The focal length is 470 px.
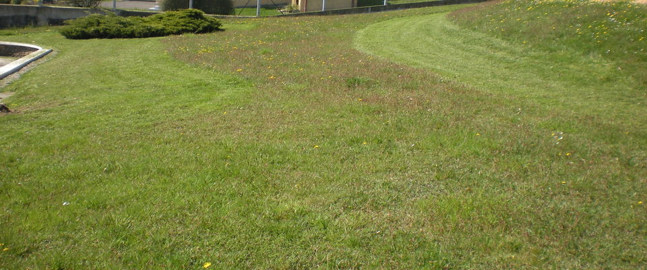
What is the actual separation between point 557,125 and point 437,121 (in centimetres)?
161

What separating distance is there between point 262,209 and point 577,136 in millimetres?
4284

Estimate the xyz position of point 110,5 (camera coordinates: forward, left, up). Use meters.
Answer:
(33.06, 14.82, 9.00)

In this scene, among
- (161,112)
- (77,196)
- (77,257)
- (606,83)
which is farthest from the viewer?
(606,83)

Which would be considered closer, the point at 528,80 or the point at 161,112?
the point at 161,112

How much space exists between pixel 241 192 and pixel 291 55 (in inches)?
333

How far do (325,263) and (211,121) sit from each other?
383 cm

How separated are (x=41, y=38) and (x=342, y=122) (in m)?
16.8

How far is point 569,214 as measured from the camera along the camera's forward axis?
4078 mm

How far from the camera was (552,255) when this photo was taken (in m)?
3.53

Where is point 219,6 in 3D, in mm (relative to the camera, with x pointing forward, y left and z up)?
(27312, 5997, 7394)

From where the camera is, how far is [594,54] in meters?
10.5

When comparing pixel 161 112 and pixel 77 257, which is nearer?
pixel 77 257

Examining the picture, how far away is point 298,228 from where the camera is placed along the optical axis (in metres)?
3.92

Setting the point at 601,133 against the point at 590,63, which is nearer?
the point at 601,133

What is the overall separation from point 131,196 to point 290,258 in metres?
1.80

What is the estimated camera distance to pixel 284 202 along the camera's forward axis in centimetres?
434

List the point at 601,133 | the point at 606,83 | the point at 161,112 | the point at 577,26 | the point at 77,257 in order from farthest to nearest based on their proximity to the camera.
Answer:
the point at 577,26, the point at 606,83, the point at 161,112, the point at 601,133, the point at 77,257

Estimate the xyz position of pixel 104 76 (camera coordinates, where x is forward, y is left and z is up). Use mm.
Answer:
(10469, 4842, 1287)

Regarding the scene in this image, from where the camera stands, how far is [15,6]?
73.3ft

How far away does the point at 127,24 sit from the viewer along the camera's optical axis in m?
19.5

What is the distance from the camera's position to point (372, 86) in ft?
29.0

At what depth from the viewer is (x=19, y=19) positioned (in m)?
22.5
